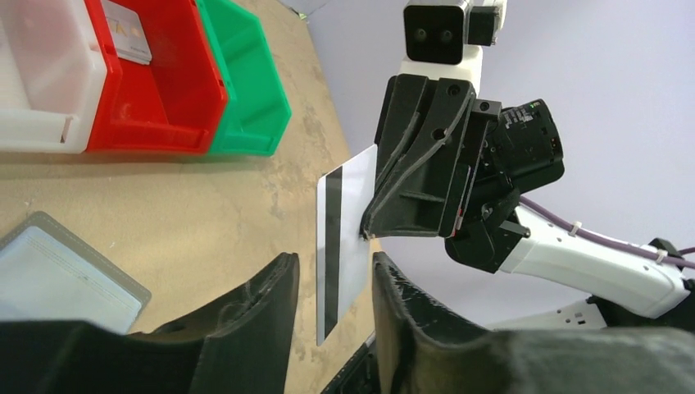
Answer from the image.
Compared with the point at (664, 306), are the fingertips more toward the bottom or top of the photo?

top

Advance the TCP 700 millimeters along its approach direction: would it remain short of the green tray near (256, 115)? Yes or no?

no

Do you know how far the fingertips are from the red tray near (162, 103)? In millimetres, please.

322

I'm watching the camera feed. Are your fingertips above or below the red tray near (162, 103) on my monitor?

below

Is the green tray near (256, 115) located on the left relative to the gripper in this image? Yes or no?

yes

